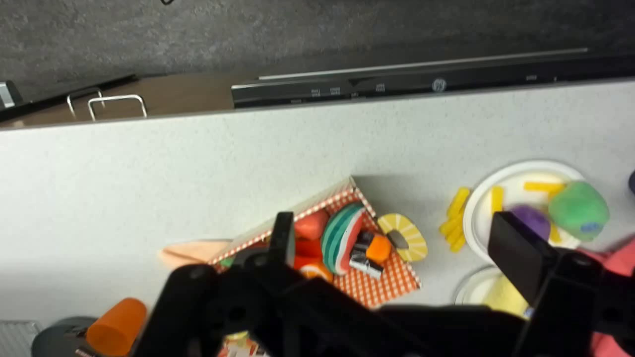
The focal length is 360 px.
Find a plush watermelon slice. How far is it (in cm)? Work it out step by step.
Location: (337, 240)
Edges: (325, 229), (356, 241)
Span in pixels = sqrt((356 - 325)^2 + (241 - 229)^2) = 33 px
Actual span: about 5.0 cm
Depth = focal length * actual span / span in pixels = 360 * 5.0 / 33 = 54.5 cm
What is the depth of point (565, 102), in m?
0.480
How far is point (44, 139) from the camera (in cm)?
57.8
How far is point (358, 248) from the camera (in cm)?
54.3
